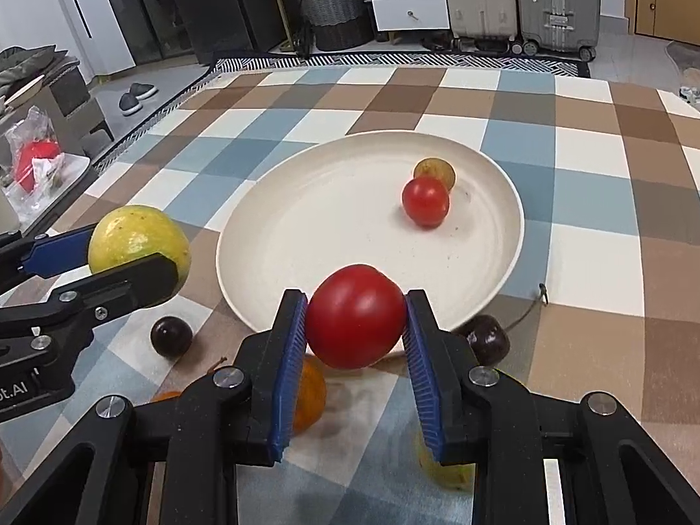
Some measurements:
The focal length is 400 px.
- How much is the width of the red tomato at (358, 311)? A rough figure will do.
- about 0.03 m
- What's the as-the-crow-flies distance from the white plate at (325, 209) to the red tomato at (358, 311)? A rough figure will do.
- about 0.22 m
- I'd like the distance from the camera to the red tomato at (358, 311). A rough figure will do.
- about 0.11 m
